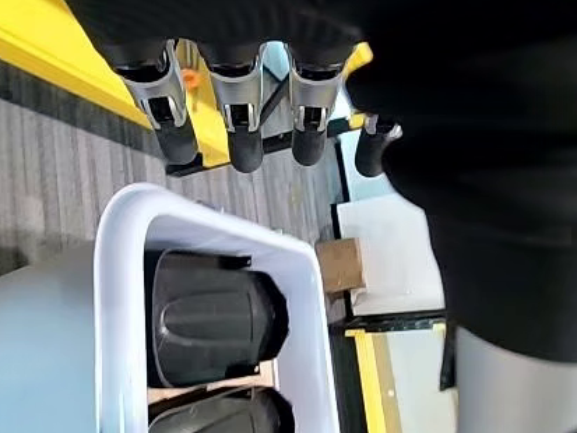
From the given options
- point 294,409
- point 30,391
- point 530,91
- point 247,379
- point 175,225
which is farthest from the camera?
point 294,409

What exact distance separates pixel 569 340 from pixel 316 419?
57.1 centimetres

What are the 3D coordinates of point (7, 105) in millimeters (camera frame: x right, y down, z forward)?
(-452, -177, 709)

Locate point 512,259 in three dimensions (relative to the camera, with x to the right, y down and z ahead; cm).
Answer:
(3.2, 0.6, 6.4)

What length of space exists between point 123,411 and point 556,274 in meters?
0.234

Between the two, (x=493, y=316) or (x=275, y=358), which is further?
(x=275, y=358)

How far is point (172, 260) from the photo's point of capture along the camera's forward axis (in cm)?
41.2

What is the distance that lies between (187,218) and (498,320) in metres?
0.287

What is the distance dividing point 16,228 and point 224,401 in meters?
0.455

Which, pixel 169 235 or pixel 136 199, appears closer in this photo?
pixel 136 199

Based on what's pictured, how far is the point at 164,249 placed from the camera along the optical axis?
393 millimetres

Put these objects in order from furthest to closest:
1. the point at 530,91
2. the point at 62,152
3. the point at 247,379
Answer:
the point at 62,152, the point at 247,379, the point at 530,91

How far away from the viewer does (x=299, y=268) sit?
615 millimetres

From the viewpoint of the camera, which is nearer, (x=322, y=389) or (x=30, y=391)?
(x=30, y=391)

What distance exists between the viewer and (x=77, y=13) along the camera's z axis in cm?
8.6

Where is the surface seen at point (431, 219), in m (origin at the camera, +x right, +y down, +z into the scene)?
(0.023, 0.001, 0.072)

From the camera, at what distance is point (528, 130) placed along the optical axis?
0.056 meters

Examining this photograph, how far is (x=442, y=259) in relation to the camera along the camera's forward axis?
0.247 feet

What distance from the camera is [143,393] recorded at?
0.239 meters

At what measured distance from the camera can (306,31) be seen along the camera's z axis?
81 millimetres

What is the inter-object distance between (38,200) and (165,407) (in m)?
0.494

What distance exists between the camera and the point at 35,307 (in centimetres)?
28.5

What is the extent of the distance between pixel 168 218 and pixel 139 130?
758 mm
